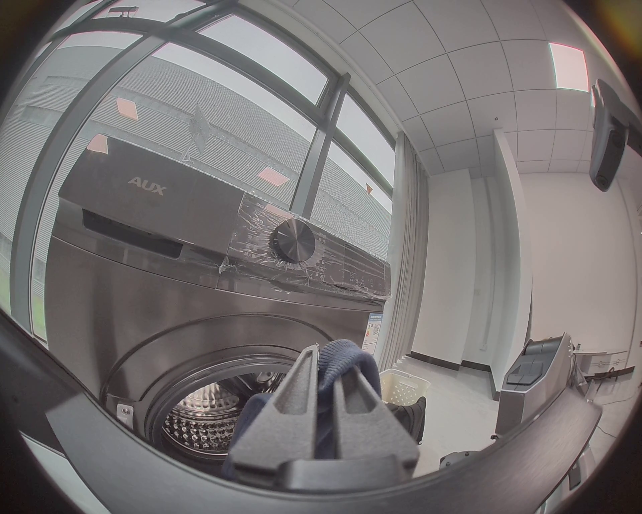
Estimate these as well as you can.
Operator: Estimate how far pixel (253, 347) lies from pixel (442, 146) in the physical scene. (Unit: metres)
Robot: 2.94 metres
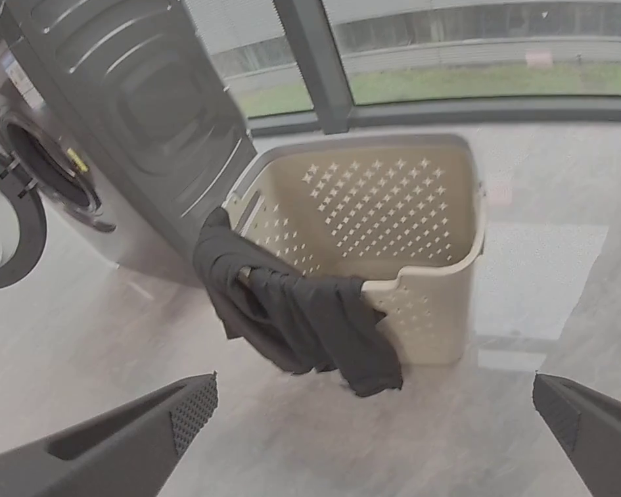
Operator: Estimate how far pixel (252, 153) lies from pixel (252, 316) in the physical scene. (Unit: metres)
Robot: 0.59 metres
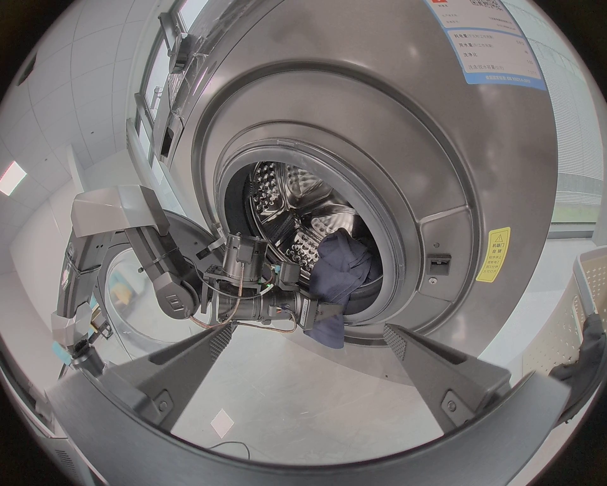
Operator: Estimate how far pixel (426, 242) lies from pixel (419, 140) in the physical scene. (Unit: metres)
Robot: 0.08 metres
